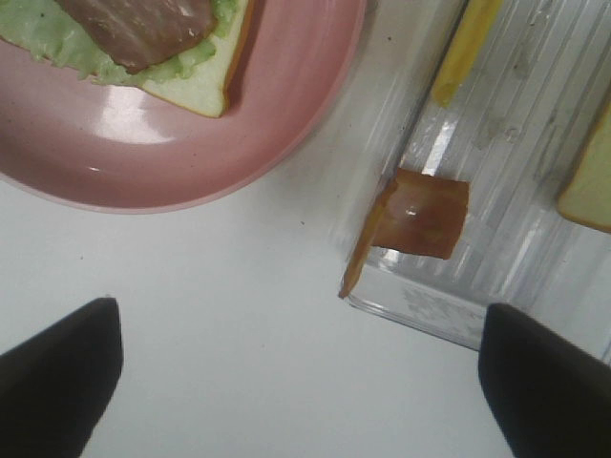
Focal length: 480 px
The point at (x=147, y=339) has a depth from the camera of 26.3 cm.
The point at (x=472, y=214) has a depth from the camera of 26.0 cm.
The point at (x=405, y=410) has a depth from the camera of 28.4 cm.
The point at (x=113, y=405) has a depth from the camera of 27.0 cm.
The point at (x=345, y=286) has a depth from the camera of 18.3 cm.
